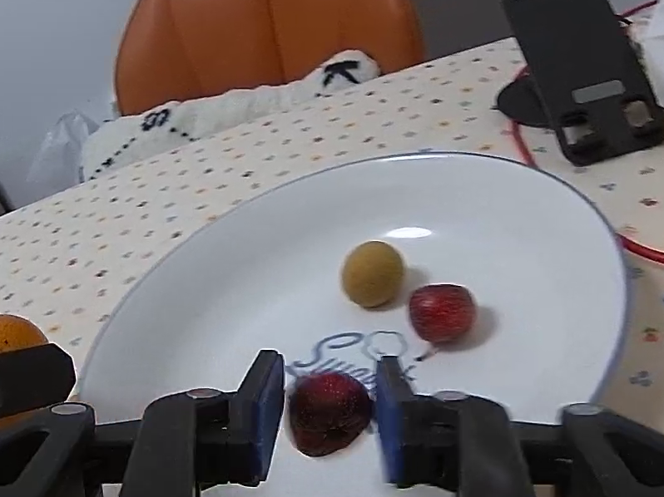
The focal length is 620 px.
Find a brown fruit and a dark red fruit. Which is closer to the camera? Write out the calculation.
Brown fruit: pixel (374, 275), depth ≈ 25.4 cm
Dark red fruit: pixel (328, 410), depth ≈ 12.5 cm
Depths: 12.5 < 25.4
Answer: dark red fruit
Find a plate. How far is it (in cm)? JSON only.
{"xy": [519, 203], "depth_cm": 24.7}
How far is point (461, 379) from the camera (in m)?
0.213
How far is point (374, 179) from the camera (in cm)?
29.5
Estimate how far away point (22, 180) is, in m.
1.885
